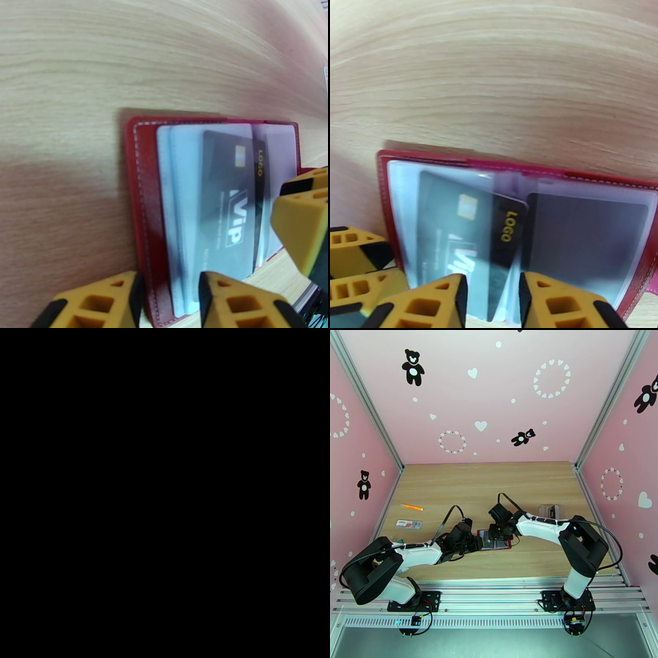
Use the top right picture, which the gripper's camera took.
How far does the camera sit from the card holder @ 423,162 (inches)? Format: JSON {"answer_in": 4}
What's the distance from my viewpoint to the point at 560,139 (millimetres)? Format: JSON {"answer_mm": 91}
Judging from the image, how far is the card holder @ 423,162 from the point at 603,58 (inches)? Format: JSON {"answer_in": 4}
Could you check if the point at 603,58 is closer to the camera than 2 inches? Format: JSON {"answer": false}
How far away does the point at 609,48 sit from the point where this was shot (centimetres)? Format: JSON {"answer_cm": 7}
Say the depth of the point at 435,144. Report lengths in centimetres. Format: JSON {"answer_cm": 11}
